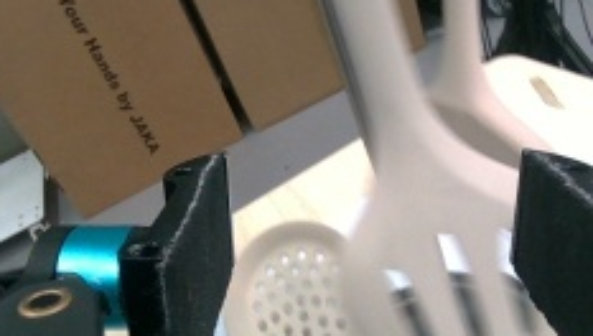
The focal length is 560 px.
quick q: the slotted spatula at [441, 288] under 7 cm from the cam? Return a boolean. -> false
How far away does the spot at pixel [459, 187] sit from the point where this was shot? A rough figure will do. Reply in plain English. -> Depth: 16 cm.
is the spot at pixel [67, 26] nearer to camera compared to the spot at pixel [561, 245]
Return a boolean. -> false
300 cm: is the spot at pixel [248, 115] farther than that from the camera? Return a boolean. -> false
camera to the spot at pixel [52, 204] distance pls
A rough figure will do. Reply in plain English. -> Maybe 207 cm.
The spot at pixel [273, 98] — depth? A rough figure will do. Reply in plain English. -> The spot at pixel [273, 98] sits about 199 cm away.
How far are the spot at pixel [561, 245] and the slotted spatula at [441, 288] from each other? A rough figure will do. Reply in plain English. -> Around 9 cm.
